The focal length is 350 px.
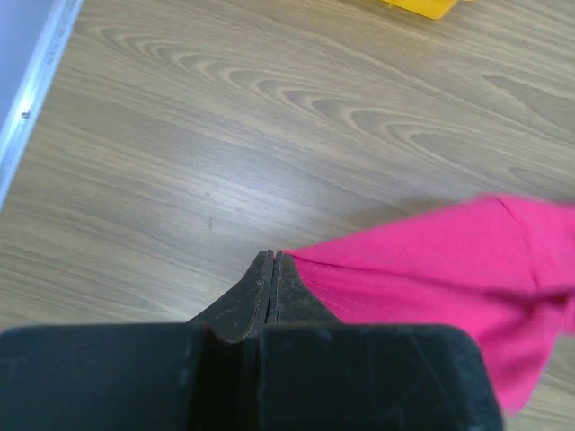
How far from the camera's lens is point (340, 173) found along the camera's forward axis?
308 mm

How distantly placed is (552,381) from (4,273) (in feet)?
1.59

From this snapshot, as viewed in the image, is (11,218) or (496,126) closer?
(11,218)

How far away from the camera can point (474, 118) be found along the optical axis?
317 millimetres

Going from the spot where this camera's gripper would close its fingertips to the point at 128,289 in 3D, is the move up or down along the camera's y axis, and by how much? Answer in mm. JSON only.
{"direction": "down", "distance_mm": 42}

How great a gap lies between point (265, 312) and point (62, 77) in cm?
32.2

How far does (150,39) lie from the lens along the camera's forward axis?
305mm

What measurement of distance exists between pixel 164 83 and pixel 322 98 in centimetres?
13.9

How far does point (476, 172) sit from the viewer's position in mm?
315

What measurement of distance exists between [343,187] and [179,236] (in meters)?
0.15

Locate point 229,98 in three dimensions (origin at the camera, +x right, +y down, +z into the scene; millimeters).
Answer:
(-53, -107, 306)

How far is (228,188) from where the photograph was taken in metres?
0.30

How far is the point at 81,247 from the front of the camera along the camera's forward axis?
29.5 cm

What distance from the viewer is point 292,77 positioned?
310 mm

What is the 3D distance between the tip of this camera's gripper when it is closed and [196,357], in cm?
11.2

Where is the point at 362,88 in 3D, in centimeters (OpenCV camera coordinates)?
(6.5, -11.8, 31.2)

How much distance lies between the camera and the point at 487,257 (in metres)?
0.29

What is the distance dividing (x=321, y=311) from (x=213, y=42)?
0.29 metres

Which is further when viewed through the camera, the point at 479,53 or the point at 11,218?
the point at 479,53

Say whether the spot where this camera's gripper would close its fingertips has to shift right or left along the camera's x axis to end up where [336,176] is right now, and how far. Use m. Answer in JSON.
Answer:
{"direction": "right", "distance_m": 0.047}

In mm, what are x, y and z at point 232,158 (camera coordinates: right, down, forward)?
(-50, -54, 304)

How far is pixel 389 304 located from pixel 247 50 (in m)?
0.25

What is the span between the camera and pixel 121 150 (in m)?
0.30

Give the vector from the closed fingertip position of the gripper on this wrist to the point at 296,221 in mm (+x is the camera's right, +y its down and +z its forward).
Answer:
(12, -16, 155)
